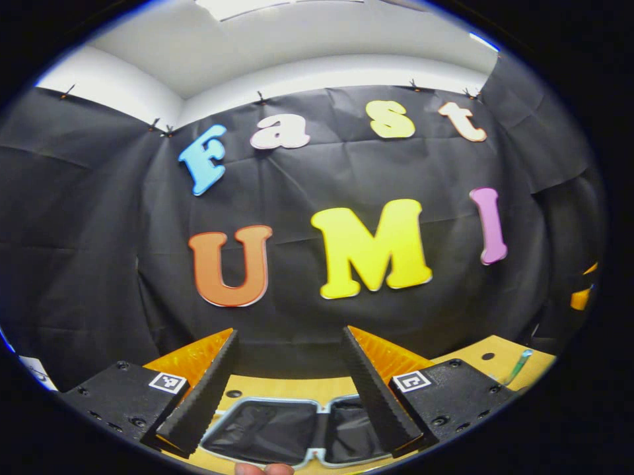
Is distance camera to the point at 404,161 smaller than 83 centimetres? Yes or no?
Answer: yes
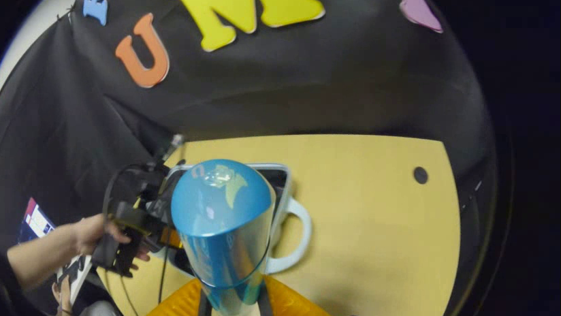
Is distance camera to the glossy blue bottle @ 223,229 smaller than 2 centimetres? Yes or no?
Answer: no
